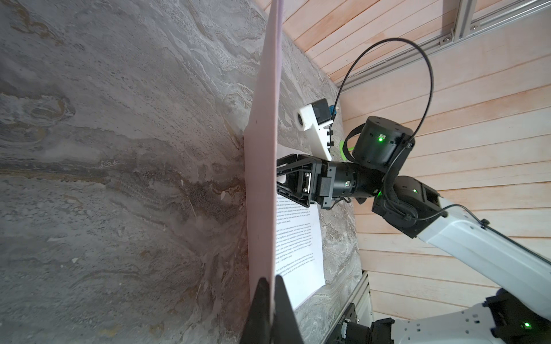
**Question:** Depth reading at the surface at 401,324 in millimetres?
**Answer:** 427

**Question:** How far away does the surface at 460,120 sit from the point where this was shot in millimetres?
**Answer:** 628

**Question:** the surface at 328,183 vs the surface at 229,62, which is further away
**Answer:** surface at 229,62

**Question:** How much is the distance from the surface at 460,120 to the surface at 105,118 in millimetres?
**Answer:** 905

